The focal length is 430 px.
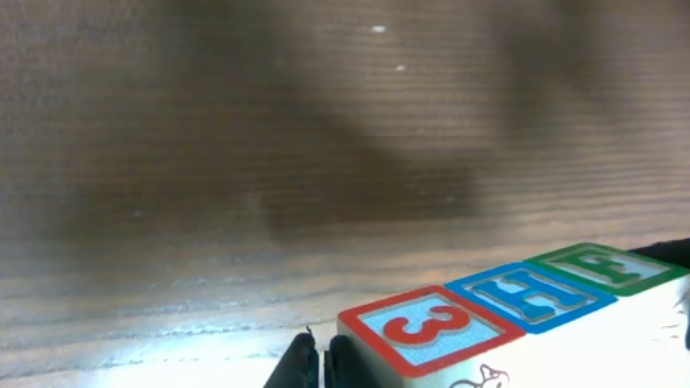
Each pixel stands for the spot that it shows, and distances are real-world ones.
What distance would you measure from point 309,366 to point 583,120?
0.645ft

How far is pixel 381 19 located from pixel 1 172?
146 mm

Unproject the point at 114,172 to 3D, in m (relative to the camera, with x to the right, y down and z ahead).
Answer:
(-0.077, -0.007, 0.139)

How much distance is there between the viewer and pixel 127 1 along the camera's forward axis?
0.142 meters

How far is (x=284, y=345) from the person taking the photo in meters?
0.158

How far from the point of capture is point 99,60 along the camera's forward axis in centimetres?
13.8

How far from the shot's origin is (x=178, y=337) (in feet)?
0.475

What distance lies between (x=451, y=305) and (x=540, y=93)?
14.5 cm

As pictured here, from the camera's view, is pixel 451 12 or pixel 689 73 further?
pixel 689 73

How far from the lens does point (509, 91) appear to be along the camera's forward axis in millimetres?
198

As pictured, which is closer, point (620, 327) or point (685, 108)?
point (620, 327)

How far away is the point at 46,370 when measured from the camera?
130mm

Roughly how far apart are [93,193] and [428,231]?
0.127 m

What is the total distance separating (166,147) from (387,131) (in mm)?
85

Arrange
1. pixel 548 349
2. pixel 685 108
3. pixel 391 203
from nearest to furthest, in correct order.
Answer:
1. pixel 548 349
2. pixel 391 203
3. pixel 685 108

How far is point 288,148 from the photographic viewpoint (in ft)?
0.528

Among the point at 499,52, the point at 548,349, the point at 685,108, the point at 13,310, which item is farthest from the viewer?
the point at 685,108

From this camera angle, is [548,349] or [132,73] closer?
[548,349]

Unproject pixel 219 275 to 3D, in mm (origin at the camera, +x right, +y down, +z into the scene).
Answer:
(-45, 29, 151)

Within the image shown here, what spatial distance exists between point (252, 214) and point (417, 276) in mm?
73

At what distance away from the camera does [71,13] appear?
0.446ft

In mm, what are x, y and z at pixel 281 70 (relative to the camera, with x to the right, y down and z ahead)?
(-24, -46, 161)

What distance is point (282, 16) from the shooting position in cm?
16.1
